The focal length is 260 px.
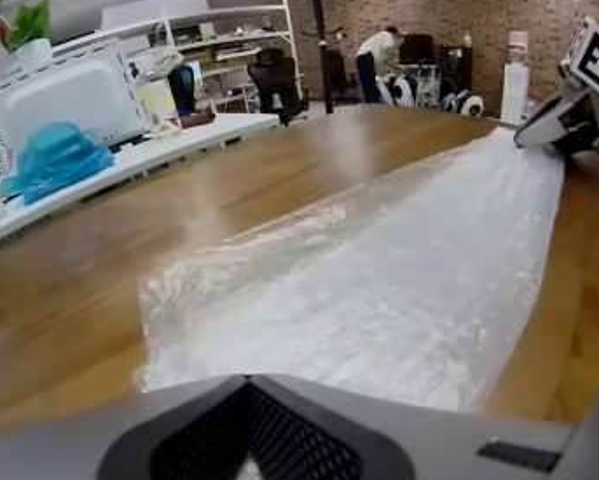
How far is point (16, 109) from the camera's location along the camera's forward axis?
1.022 ft

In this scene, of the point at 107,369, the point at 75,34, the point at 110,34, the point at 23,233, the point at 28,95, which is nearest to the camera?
the point at 107,369

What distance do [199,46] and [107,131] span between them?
329.6 centimetres

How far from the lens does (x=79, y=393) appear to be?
0.102 meters

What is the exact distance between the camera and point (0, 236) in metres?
0.252

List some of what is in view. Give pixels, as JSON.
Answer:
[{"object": "plastic bag", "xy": [395, 269]}]

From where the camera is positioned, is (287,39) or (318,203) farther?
(287,39)

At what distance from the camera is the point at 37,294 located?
163mm

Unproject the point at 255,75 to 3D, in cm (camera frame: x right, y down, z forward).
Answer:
(-36.7, -161.5, 232.4)

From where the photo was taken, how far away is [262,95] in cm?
245.5

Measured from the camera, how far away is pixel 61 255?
8.43 inches

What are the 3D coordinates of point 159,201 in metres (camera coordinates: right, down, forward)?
(-0.174, -0.050, 0.299)

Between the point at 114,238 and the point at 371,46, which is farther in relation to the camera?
the point at 371,46

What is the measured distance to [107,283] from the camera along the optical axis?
0.177m

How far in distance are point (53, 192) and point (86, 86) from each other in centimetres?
26.0

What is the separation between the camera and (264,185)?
306 mm

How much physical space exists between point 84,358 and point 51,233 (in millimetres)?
260

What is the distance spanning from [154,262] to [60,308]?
0.296 ft
